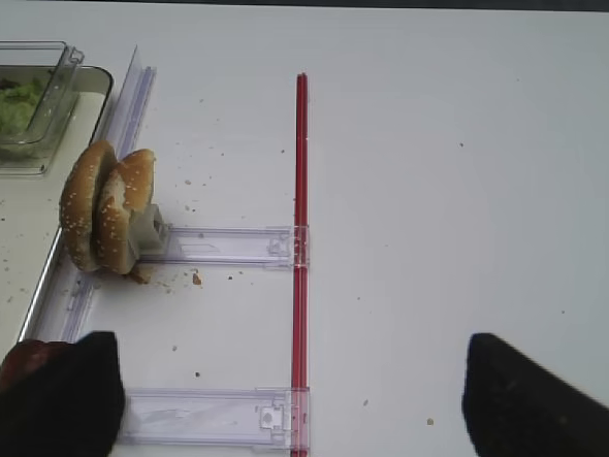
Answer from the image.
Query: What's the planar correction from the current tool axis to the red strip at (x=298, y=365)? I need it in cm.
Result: right by 0.5 / down by 14.2
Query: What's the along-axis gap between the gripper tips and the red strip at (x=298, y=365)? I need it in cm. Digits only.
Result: 19.3
